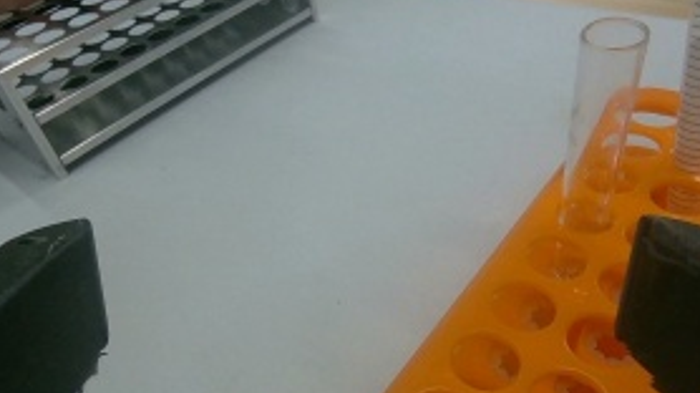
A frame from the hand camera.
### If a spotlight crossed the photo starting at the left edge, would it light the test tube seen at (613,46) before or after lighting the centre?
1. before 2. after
2

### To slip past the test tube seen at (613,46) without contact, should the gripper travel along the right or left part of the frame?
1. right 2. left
2

